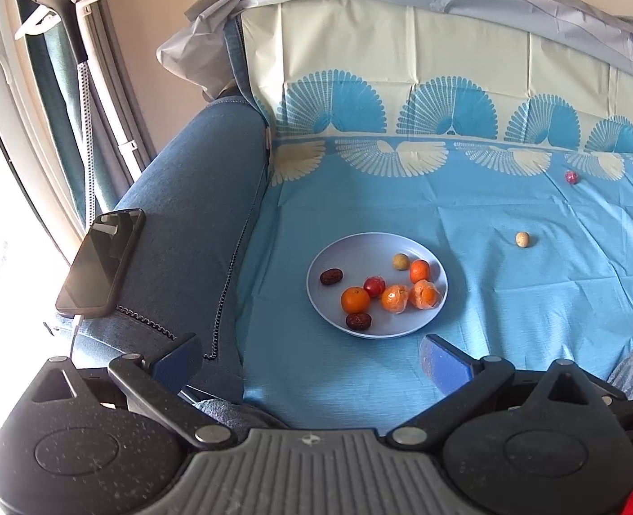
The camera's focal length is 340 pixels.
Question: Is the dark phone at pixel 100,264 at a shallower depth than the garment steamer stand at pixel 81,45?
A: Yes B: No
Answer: A

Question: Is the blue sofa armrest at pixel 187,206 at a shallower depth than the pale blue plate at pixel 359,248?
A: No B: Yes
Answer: B

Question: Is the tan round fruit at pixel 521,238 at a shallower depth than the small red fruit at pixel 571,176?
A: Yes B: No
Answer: A

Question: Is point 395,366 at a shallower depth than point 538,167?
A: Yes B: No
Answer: A

